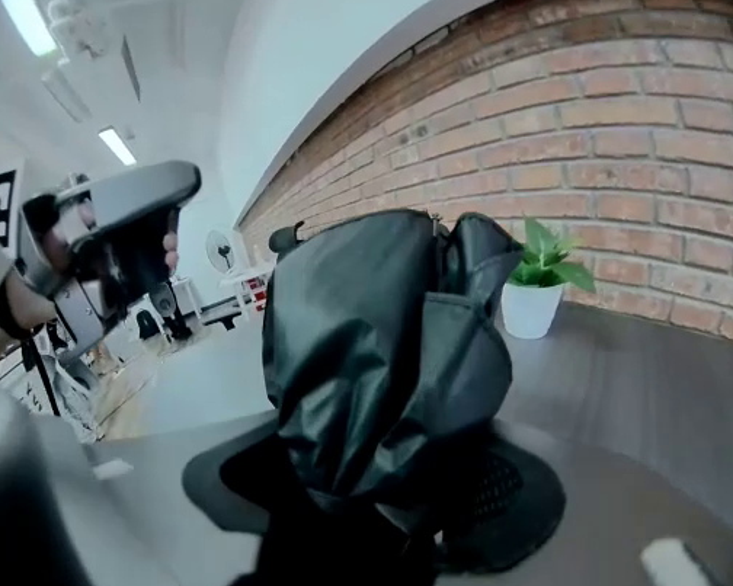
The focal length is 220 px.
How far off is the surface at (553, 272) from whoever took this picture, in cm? 26.3 centimeters
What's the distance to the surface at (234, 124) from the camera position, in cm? 157.8 centimeters
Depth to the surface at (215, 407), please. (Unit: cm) 29.2 centimeters
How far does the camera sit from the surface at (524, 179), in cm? 37.9 centimeters
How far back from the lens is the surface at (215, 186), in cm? 355.5 centimeters
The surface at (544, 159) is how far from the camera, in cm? 32.9 centimeters
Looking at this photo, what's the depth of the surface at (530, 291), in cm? 27.6 centimeters
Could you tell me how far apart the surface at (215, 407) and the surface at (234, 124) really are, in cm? 237.6 centimeters
